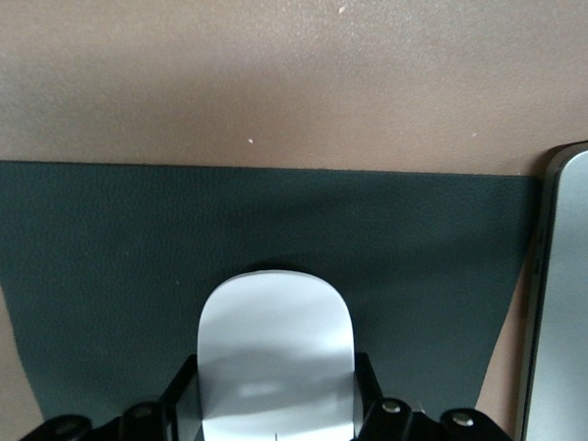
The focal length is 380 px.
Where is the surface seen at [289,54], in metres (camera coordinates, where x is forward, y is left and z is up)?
(0.126, 0.001, 0.055)

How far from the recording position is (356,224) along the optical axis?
0.152 meters

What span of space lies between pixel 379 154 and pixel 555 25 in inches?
2.87

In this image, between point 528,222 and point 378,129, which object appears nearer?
point 378,129

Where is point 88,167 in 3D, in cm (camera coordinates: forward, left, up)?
(13.5, 7.2, 1.9)

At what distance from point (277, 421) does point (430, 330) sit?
0.267 ft

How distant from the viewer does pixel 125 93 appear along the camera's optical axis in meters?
0.126

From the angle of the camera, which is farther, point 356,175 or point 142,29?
point 356,175

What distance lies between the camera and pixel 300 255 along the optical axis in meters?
0.156

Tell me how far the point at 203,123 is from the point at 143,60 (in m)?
0.026

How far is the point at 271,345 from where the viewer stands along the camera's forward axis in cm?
14.2

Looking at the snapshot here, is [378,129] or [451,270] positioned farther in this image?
[451,270]

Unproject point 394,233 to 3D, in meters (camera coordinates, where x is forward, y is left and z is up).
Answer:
(0.155, -0.041, -0.005)

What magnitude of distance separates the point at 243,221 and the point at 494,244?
0.107 meters

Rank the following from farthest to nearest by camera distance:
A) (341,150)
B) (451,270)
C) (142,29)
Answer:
(451,270)
(341,150)
(142,29)

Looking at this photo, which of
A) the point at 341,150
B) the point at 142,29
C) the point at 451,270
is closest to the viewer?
the point at 142,29

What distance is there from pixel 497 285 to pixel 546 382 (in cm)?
6.8

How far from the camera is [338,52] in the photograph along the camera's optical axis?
0.127 meters

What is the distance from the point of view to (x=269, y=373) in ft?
0.470

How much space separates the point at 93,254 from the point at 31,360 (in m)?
0.062

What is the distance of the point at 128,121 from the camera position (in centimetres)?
13.0

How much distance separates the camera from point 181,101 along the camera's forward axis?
12.9 cm

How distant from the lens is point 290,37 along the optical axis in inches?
4.87
